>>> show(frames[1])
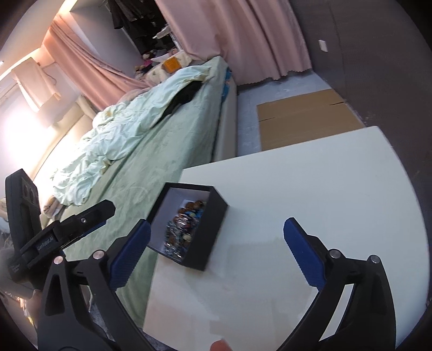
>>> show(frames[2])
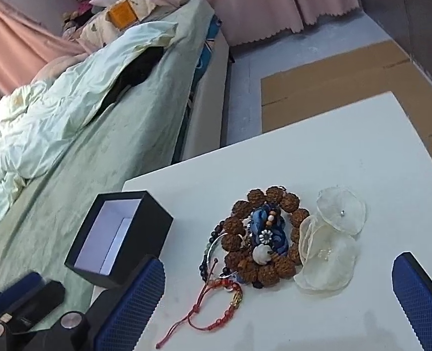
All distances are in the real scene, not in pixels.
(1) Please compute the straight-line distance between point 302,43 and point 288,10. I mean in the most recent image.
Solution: 20.8 cm.
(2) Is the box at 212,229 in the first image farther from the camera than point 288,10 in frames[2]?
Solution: No.
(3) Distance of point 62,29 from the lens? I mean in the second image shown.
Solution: 205.4 cm.
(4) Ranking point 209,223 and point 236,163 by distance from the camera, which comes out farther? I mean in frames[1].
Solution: Point 236,163.
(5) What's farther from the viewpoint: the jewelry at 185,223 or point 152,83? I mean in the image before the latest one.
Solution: Point 152,83.
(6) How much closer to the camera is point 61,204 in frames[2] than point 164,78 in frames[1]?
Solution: 92.7 cm.
